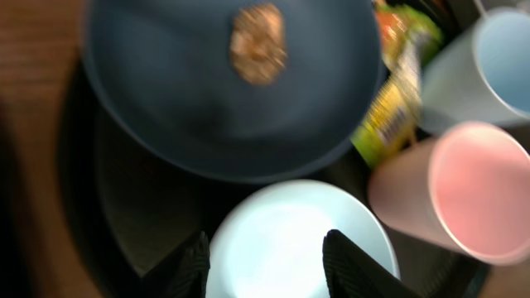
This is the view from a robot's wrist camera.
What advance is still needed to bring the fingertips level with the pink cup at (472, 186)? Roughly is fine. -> Estimated 3 in.
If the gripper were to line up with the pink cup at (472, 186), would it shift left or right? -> From what I can see, right.
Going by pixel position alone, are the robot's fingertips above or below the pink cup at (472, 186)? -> In the camera image, the robot's fingertips are below the pink cup at (472, 186).
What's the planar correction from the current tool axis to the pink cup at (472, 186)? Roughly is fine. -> You'd move 5 in right and 1 in down.
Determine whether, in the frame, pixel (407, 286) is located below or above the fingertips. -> In the frame, pixel (407, 286) is below the fingertips.
